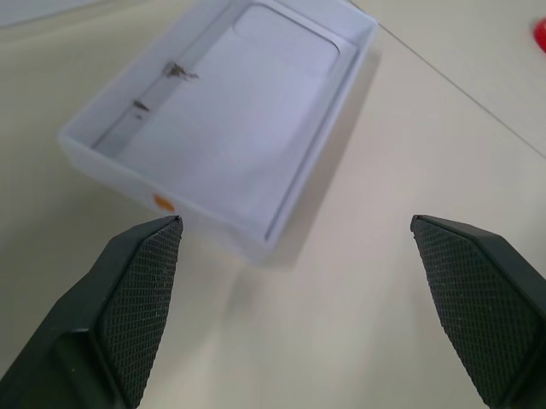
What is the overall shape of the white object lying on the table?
Rectangular with rounded corners
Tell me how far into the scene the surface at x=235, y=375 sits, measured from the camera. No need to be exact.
13 centimetres
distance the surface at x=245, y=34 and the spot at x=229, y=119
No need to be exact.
8 centimetres
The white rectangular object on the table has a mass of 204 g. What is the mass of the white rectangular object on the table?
The white rectangular object has a mass of 204 g.
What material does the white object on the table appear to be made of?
Plastic
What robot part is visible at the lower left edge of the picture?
Finger
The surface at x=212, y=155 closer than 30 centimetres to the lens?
yep
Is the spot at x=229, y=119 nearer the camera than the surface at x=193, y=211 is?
nope
